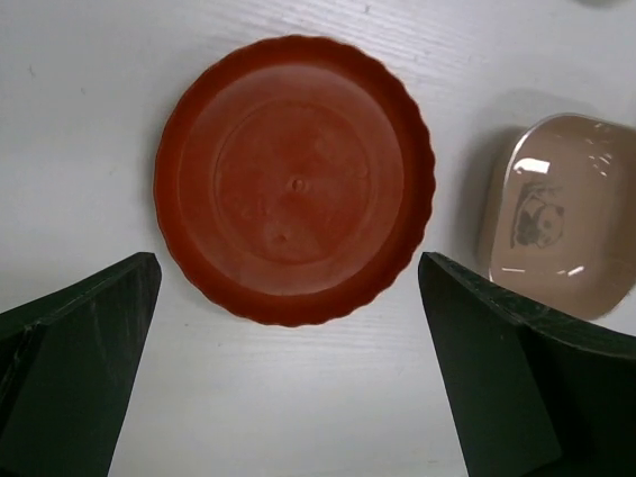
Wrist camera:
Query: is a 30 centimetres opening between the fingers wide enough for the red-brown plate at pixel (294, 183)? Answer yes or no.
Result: Yes.
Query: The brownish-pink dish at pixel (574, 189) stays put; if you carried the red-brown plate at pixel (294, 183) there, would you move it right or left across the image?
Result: Right.
